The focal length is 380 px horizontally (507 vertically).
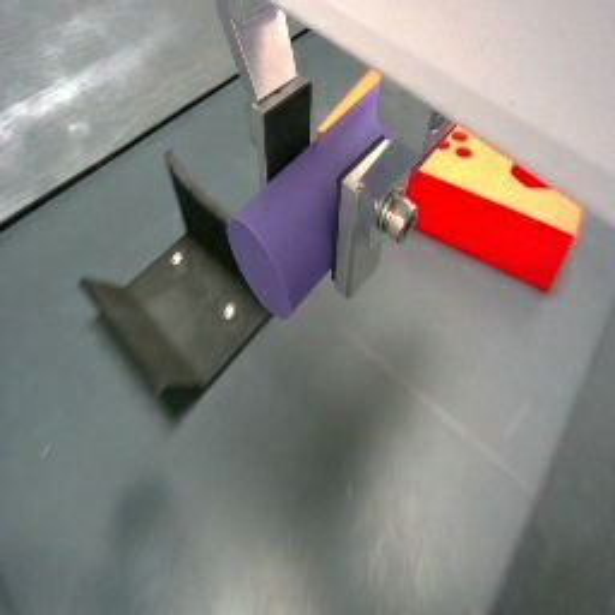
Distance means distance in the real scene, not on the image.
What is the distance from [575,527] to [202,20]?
0.584m

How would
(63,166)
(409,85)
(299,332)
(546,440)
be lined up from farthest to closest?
(63,166), (299,332), (546,440), (409,85)

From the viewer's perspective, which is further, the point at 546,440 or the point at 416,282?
the point at 416,282

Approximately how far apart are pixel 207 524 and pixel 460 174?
28.4 centimetres

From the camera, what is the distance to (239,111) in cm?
49.7

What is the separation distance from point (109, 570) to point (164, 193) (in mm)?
290

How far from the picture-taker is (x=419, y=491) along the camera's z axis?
0.239 m

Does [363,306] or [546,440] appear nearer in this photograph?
[546,440]

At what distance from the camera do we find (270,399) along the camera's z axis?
0.279m

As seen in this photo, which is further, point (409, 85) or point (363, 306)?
point (363, 306)

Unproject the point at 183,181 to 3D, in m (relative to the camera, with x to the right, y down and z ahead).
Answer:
(-0.100, -0.081, 0.319)

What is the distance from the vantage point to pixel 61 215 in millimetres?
411

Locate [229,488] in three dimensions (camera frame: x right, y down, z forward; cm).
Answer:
(-4.7, 9.0, 24.7)

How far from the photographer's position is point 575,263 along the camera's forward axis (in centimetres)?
32.5

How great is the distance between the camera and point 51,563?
23.1cm

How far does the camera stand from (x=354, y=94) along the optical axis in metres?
0.397

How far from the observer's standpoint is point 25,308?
0.343m

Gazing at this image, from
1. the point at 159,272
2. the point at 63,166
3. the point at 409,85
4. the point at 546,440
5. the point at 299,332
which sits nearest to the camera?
the point at 409,85

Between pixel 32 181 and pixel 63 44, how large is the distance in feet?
0.438

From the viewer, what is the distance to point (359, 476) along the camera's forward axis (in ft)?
0.808

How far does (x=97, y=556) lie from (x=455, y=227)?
330 mm

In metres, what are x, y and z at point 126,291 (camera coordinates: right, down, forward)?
(-0.154, -0.010, 0.330)

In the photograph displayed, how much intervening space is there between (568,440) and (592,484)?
32 millimetres
